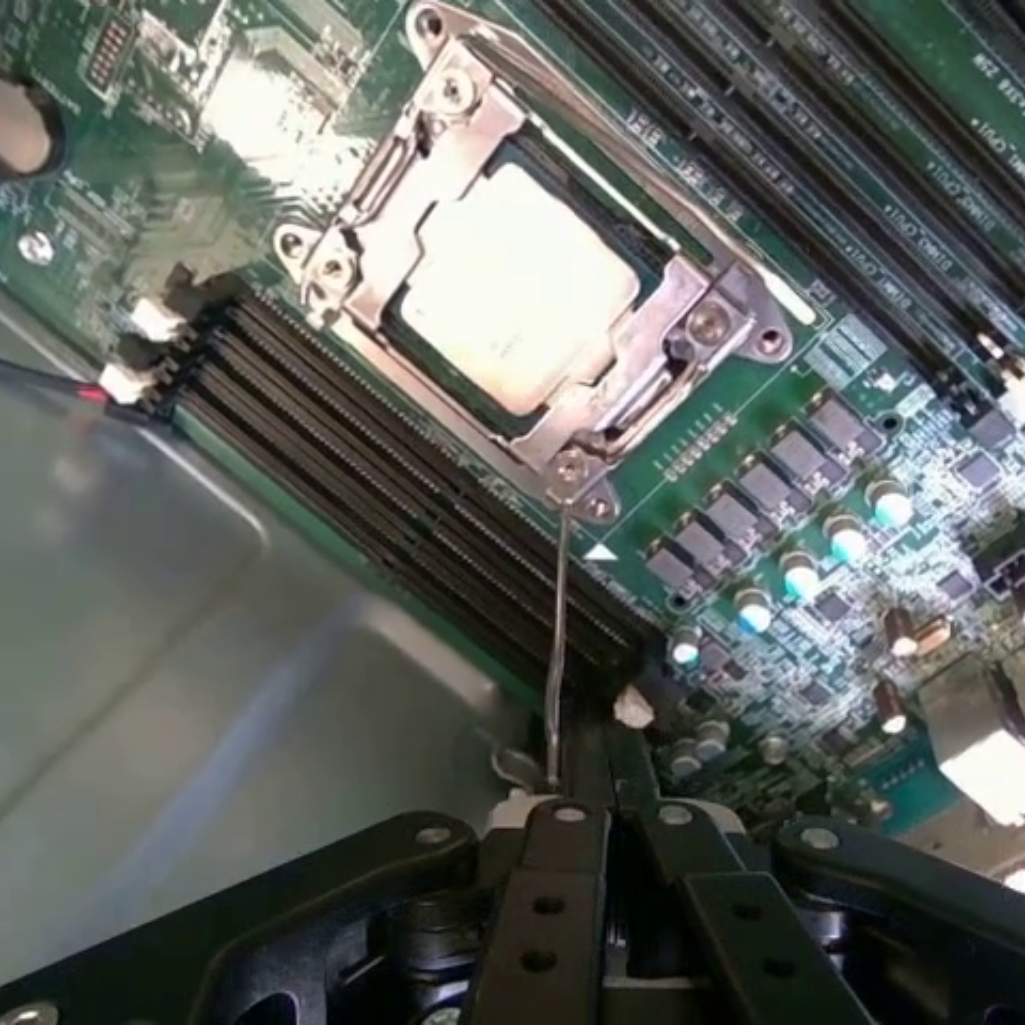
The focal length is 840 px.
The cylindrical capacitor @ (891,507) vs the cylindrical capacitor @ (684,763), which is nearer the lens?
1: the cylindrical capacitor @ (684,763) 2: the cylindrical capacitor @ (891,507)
2: the cylindrical capacitor @ (891,507)
